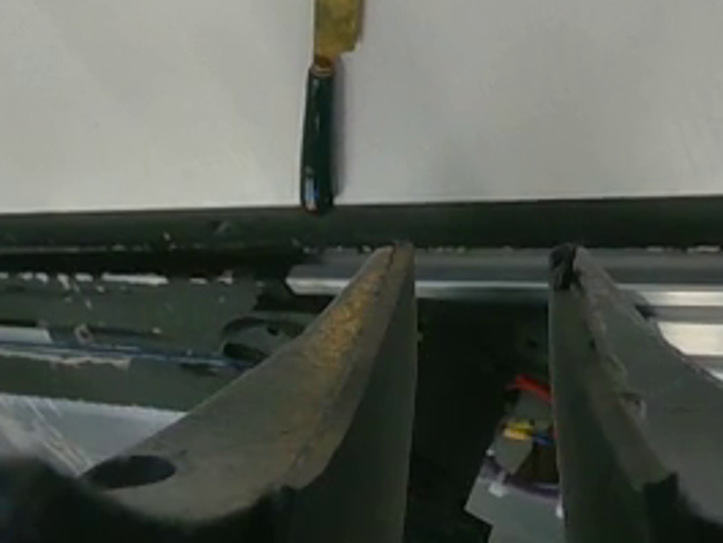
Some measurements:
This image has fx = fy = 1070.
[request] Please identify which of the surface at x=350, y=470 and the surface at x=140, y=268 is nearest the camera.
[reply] The surface at x=350, y=470
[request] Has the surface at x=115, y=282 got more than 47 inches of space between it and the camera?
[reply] No
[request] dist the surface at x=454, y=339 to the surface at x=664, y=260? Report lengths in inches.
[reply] Roughly 3.9 inches
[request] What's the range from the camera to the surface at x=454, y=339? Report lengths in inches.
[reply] Roughly 18.0 inches
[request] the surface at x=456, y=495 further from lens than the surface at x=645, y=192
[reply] Yes
